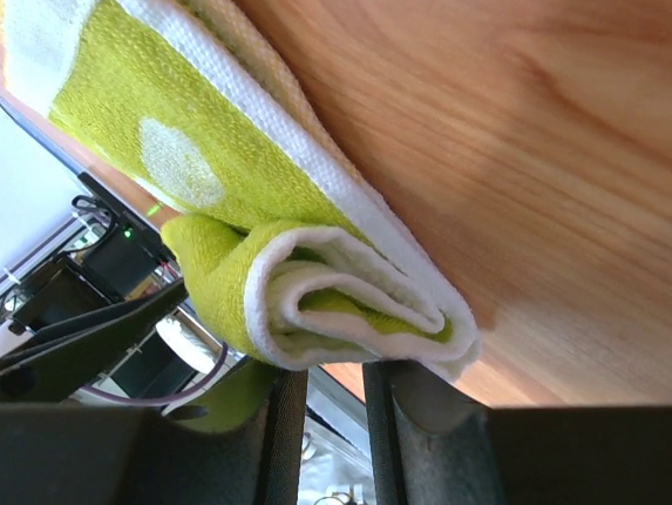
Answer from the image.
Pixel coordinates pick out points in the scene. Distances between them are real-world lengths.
Measure point <387, 188> to point <409, 273>, straight line. Tell me briefly.
It comes to 1.9 centimetres.
How far does the camera sit from point <500, 223>? Tell me briefly.
7.9 centimetres.
Estimate the distance between the camera and point <448, 349>. Tell me briefly.
10.7 centimetres.
Need depth of point <596, 317> from the camera. Tell me briefly.
It's 7.9 centimetres away.
